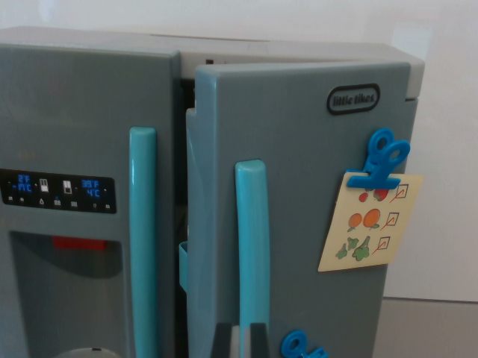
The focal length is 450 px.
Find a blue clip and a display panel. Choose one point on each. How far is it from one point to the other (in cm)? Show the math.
Blue clip: pixel (382, 160), depth: about 31.1 cm
Display panel: pixel (57, 192), depth: about 32.7 cm
Offset across the image: about 22.8 cm
Depth offset = 32.7 - 31.1 = 1.6 cm
Distance = sqrt(offset across the image^2 + depth offset^2) = sqrt(22.8^2 + 1.6^2) = 22.9 cm
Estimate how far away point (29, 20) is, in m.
0.58
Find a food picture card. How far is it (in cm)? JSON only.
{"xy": [370, 224], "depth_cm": 33.5}
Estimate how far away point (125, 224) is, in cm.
33.6
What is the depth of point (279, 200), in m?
0.29
